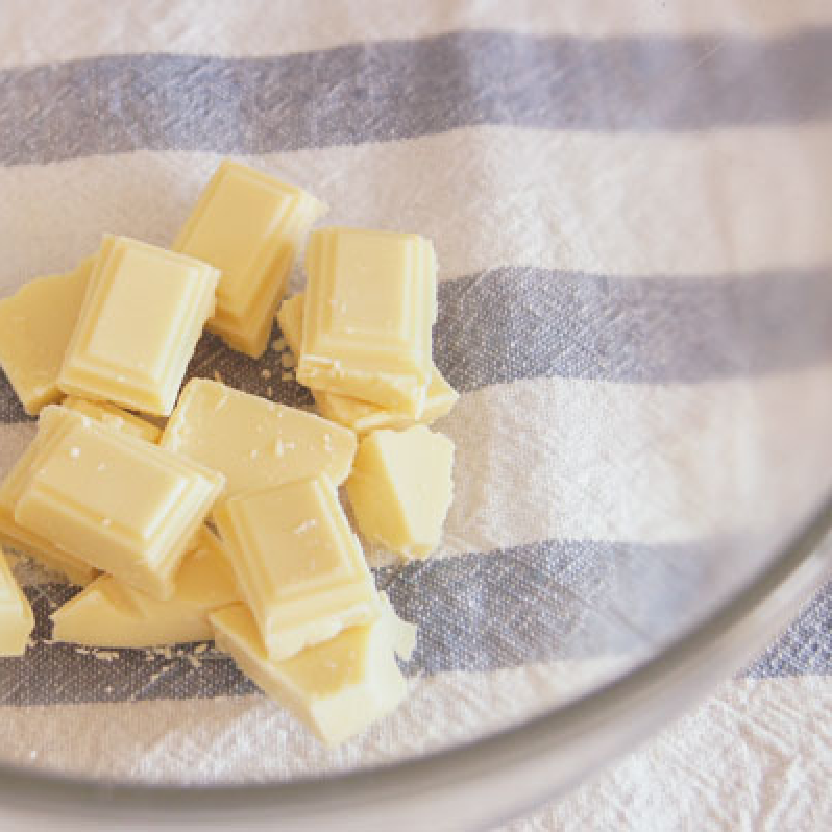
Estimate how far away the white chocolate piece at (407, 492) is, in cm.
33.6
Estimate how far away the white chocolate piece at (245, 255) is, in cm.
30.5
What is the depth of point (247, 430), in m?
0.332
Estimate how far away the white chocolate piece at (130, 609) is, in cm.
27.9
